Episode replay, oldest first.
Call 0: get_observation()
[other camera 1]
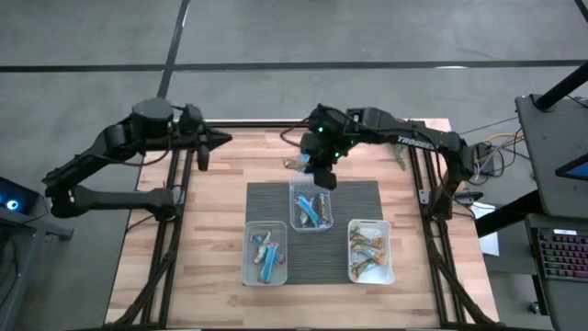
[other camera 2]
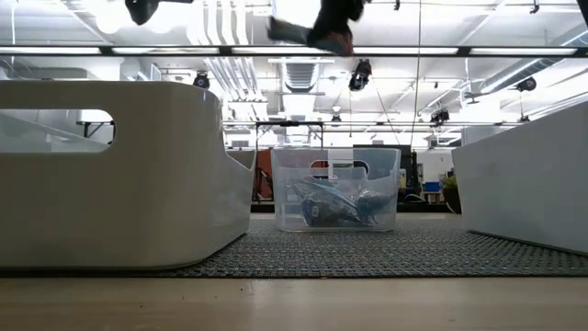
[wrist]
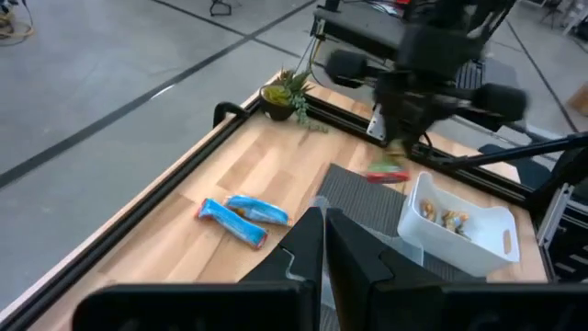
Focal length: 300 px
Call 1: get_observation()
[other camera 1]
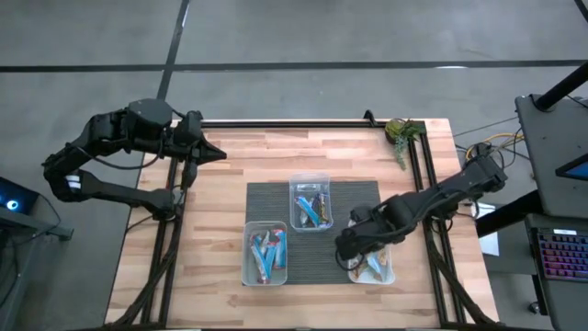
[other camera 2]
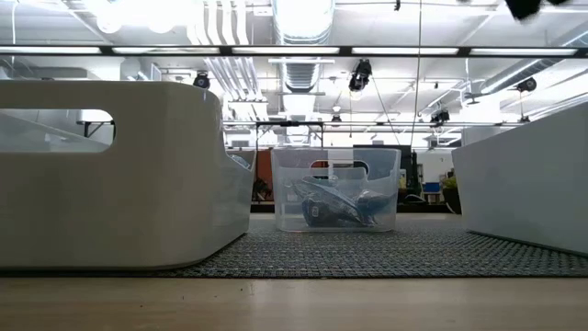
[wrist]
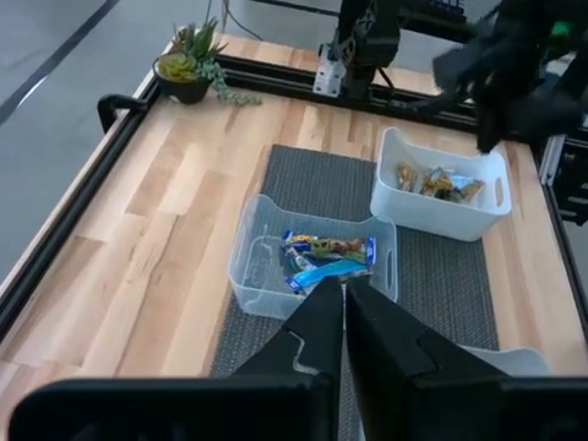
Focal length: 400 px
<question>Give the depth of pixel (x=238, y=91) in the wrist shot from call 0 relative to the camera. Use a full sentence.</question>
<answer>Pixel (x=238, y=91) in the wrist shot from call 0 lies at roughly 2.33m from the camera.</answer>
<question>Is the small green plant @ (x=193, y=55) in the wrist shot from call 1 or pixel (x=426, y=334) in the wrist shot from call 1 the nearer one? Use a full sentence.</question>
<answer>Measured from the camera, the closer of the small green plant @ (x=193, y=55) in the wrist shot from call 1 and pixel (x=426, y=334) in the wrist shot from call 1 is pixel (x=426, y=334) in the wrist shot from call 1.</answer>
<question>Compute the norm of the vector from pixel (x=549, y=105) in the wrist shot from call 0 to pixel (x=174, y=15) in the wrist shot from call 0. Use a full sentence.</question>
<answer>The distance from pixel (x=549, y=105) in the wrist shot from call 0 to pixel (x=174, y=15) in the wrist shot from call 0 is 4.14m.</answer>
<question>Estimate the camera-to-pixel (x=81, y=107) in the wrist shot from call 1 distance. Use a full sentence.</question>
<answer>Looking through the camera, pixel (x=81, y=107) in the wrist shot from call 1 is about 1.94m away.</answer>
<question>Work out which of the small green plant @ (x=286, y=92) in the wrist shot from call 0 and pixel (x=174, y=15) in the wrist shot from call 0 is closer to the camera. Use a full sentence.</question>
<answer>Comparing how far the small green plant @ (x=286, y=92) in the wrist shot from call 0 and pixel (x=174, y=15) in the wrist shot from call 0 are from the camera, the nearer is the small green plant @ (x=286, y=92) in the wrist shot from call 0.</answer>
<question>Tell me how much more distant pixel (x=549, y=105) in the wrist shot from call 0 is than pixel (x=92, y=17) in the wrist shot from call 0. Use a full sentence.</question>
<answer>Seen from the camera, pixel (x=549, y=105) in the wrist shot from call 0 lies further off than pixel (x=92, y=17) in the wrist shot from call 0 by about 0.53m.</answer>
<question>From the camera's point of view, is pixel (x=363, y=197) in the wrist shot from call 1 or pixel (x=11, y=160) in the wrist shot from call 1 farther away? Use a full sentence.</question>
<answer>Comparing pixel (x=363, y=197) in the wrist shot from call 1 and pixel (x=11, y=160) in the wrist shot from call 1, the more distant object is pixel (x=11, y=160) in the wrist shot from call 1.</answer>
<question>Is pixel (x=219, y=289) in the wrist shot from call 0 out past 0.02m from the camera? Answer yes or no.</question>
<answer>Yes.</answer>
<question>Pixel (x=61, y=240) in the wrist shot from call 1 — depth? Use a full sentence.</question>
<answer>Pixel (x=61, y=240) in the wrist shot from call 1 lies at roughly 0.54m from the camera.</answer>
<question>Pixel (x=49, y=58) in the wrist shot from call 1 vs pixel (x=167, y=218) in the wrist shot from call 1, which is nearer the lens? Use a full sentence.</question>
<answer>Out of pixel (x=49, y=58) in the wrist shot from call 1 and pixel (x=167, y=218) in the wrist shot from call 1, closest to the camera is pixel (x=167, y=218) in the wrist shot from call 1.</answer>
